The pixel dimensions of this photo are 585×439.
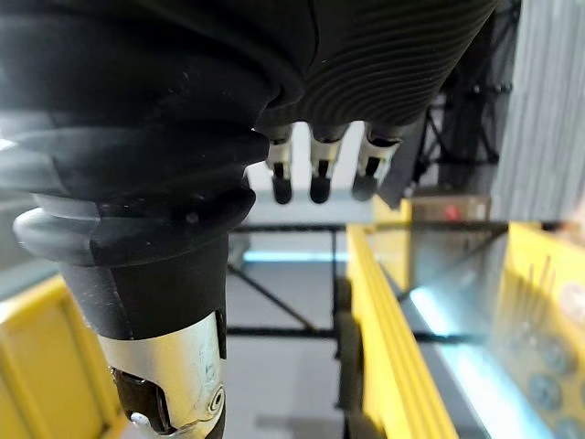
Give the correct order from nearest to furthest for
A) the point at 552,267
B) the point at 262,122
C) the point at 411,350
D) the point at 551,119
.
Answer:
the point at 262,122 < the point at 411,350 < the point at 552,267 < the point at 551,119

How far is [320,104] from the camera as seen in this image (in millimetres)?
74

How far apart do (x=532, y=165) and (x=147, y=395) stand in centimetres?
137.6

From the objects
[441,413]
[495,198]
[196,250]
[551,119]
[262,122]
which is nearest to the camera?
[196,250]

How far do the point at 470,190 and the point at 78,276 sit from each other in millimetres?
1712

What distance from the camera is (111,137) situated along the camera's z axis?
4.3cm

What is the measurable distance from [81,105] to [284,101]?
38mm

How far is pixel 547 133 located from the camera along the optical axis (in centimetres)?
95.2

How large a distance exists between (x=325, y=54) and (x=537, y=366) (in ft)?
3.35

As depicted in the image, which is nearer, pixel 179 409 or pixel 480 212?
pixel 179 409

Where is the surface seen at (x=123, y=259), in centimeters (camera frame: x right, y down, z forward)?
(-3.1, 0.5, 5.3)

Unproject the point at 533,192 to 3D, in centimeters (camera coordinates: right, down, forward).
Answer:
(92.0, -14.4, 102.9)

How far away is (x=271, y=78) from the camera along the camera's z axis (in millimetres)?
51

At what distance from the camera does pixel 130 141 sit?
0.04 meters

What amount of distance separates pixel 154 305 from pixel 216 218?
25mm

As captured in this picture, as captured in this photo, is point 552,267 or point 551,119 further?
point 551,119

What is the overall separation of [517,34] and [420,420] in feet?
4.73

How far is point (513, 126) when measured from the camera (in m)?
1.12

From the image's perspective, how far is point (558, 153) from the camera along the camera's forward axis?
2.981 feet

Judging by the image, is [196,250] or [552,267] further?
[552,267]

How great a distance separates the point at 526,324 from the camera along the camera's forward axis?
77.6cm

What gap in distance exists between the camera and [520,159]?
1083 mm

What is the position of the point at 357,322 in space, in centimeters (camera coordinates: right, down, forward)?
(15.5, 19.6, 59.7)
